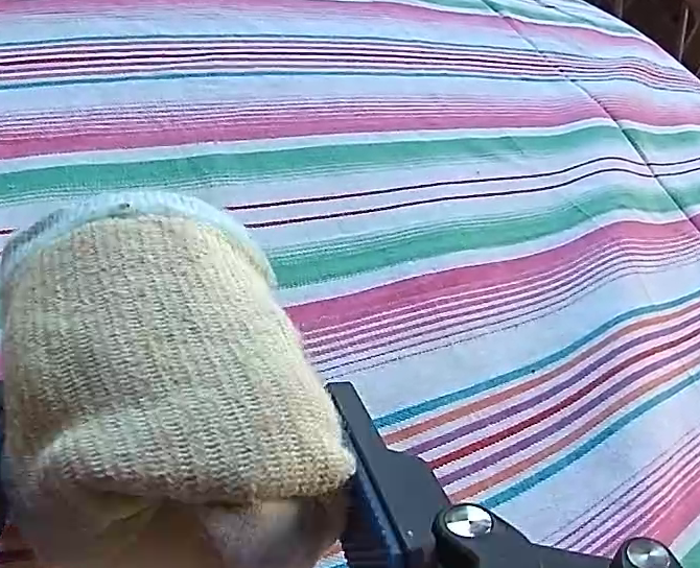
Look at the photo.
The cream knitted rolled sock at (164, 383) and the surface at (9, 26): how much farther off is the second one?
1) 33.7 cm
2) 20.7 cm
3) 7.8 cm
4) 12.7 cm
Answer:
4
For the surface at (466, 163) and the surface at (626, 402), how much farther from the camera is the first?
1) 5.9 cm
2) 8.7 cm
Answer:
1
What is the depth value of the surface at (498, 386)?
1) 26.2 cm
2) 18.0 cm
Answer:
2
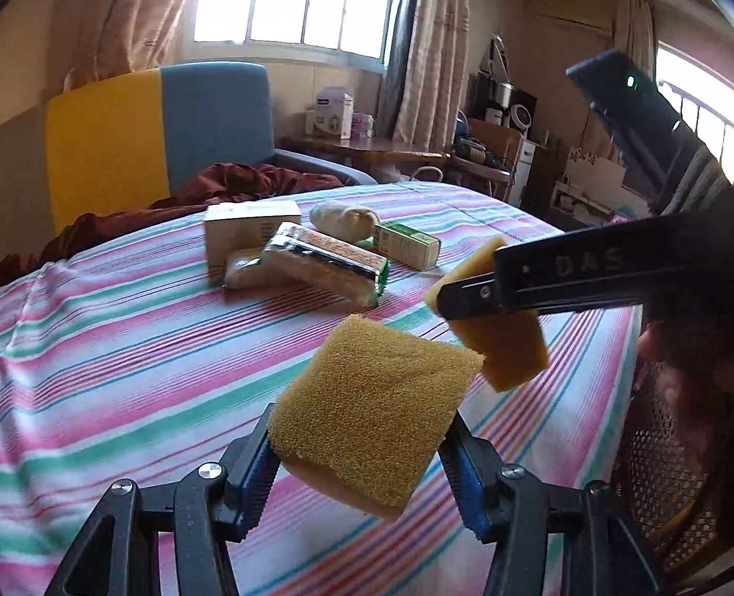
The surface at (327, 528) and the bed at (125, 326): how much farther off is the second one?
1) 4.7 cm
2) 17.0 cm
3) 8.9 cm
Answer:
3
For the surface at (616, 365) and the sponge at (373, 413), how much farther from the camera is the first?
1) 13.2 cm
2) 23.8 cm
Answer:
1
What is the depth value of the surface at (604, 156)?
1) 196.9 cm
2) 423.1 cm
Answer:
1
